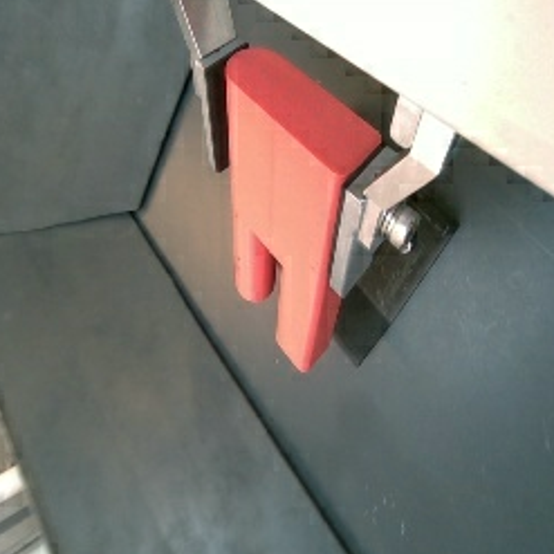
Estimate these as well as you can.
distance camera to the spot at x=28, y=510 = 36.5cm
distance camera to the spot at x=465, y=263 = 26.5cm
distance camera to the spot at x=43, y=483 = 33.4cm
